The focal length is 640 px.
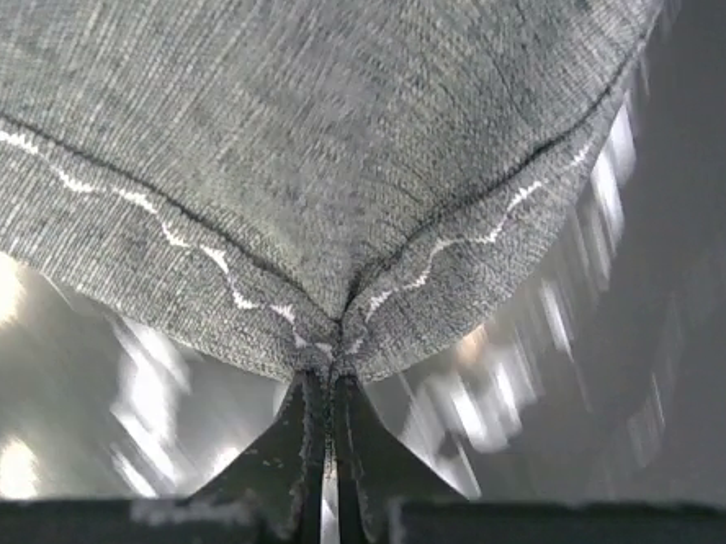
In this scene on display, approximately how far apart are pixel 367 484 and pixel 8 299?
92mm

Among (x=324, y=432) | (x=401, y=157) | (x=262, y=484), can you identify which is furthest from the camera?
(x=401, y=157)

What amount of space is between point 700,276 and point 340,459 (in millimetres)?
107

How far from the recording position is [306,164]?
12.7 cm

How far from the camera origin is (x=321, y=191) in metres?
0.13

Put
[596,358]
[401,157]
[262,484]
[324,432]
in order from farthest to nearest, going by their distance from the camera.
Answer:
[596,358]
[401,157]
[324,432]
[262,484]

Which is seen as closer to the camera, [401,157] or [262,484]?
[262,484]

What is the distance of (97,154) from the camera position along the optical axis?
4.85 inches

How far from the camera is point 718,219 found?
0.487ft

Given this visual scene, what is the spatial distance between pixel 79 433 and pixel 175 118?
0.260 feet

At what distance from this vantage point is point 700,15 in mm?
127

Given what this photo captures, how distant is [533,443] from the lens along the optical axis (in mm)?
172

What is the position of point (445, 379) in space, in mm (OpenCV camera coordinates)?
(20, 27, 157)

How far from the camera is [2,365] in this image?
0.14m

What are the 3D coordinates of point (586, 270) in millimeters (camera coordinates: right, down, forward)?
(51, 0, 149)

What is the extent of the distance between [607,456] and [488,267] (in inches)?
3.02

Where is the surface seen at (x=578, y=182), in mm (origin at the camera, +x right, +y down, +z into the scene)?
(45, -19, 137)

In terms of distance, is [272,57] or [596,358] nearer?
[272,57]

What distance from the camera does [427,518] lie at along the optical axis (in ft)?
0.11

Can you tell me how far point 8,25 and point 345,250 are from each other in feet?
0.24

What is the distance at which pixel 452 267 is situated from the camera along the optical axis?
0.457ft

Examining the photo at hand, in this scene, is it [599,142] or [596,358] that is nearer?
[599,142]

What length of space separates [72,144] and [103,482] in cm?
8.5
